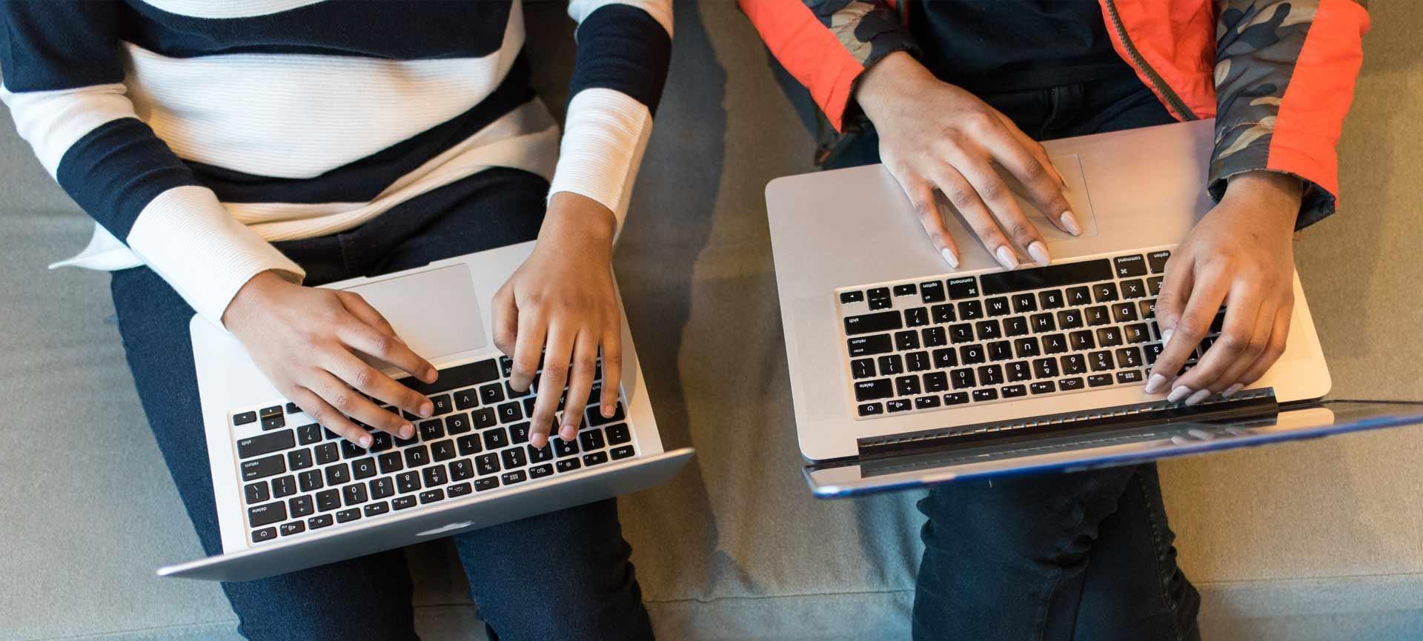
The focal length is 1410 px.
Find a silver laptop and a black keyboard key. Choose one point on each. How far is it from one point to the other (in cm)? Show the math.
Silver laptop: at (419, 473), depth ≈ 100.6 cm
Black keyboard key: at (1046, 276), depth ≈ 101.9 cm
Gap in the image plane ≈ 47.2 cm
Depth gap = 101.9 − 100.6 = 1.3 cm
Straight-line distance = √(gap in the image plane² + depth gap²) = √(47.2² + 1.3²) = 47.2 cm
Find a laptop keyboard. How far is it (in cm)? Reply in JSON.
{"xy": [416, 465], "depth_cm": 100.8}
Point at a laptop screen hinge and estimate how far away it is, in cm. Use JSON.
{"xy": [1067, 425], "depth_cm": 98.7}
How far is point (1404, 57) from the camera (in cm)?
126.4
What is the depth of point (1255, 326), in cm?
96.6
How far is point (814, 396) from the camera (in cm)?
100.2
